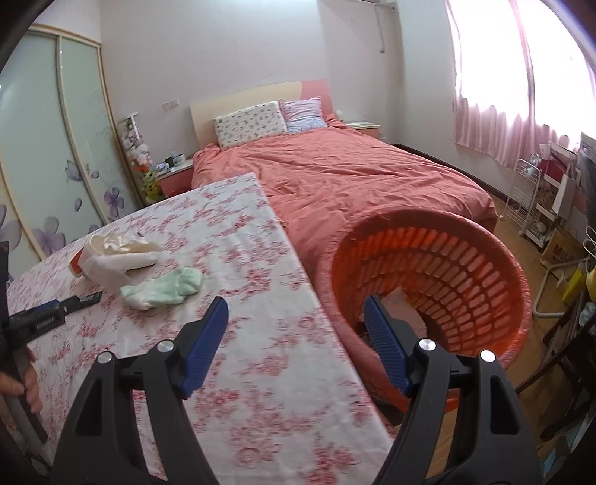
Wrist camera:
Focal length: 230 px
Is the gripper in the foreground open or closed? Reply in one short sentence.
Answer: The gripper is open.
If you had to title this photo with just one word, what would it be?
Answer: Bedroom
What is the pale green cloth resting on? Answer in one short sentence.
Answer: The pale green cloth is on a surface covered with a floral cloth.
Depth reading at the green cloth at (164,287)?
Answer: 23.4 cm
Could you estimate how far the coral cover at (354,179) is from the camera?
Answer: 102.3 cm
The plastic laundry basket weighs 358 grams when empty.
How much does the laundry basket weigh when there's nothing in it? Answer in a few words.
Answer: 358 grams
